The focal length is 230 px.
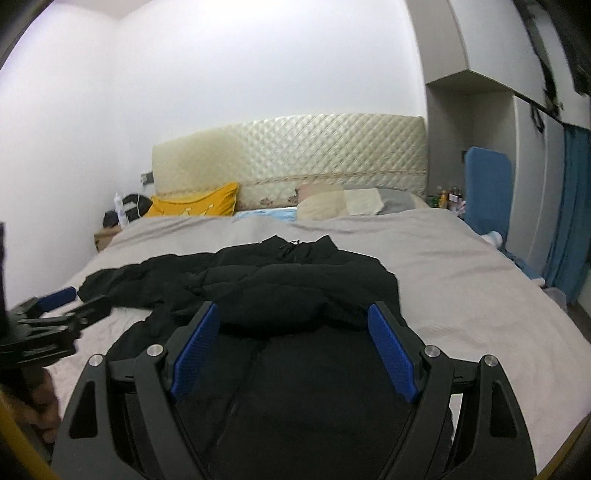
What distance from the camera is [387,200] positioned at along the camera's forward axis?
1.036 metres

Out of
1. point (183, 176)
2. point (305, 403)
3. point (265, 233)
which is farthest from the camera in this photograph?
point (183, 176)

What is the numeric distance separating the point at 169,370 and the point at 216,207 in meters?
1.214

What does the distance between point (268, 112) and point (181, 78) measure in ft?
2.466

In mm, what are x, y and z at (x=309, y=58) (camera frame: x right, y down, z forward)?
(94, -1150, 1113)

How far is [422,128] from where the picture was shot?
113.9 centimetres

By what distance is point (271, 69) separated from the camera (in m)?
1.159

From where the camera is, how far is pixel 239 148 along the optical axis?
129.0cm

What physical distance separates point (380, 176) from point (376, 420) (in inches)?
50.17

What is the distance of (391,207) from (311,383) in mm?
909

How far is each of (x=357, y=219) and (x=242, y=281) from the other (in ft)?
2.164

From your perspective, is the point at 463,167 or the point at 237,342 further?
the point at 463,167

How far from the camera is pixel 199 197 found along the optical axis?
4.371 ft

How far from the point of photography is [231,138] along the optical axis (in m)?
1.274

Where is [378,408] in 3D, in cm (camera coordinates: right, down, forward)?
(11.1, 22.2, 22.7)

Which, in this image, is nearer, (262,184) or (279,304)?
(279,304)

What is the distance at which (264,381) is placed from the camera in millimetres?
282

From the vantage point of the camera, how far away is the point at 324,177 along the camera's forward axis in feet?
4.266

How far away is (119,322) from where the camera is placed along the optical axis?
0.457m

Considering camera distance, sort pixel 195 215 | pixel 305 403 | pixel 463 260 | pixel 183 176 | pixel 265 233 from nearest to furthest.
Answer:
pixel 305 403 < pixel 463 260 < pixel 265 233 < pixel 195 215 < pixel 183 176

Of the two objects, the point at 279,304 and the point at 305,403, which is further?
the point at 279,304

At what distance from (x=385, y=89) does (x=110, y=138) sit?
220.4cm

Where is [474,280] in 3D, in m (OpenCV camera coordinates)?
(0.500, 0.108, 0.490)
